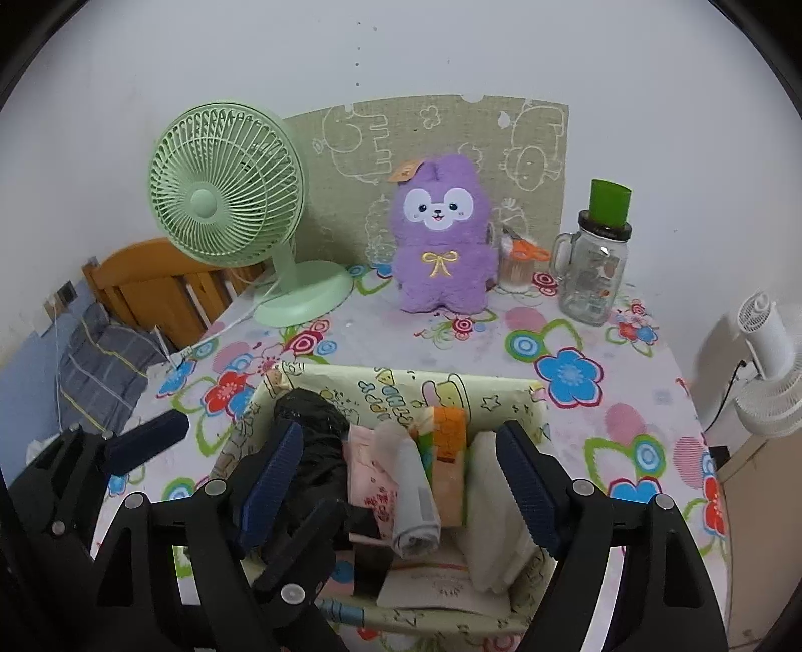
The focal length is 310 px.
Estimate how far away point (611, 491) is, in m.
0.200
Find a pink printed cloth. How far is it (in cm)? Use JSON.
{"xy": [371, 482], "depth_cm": 17.3}
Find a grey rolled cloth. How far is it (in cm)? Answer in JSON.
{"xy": [416, 507], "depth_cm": 12.9}
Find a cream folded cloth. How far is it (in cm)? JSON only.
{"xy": [496, 532], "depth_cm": 11.8}
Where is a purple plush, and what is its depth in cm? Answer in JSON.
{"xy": [441, 246], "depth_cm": 36.5}
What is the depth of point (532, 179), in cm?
38.1
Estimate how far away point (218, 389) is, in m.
0.344
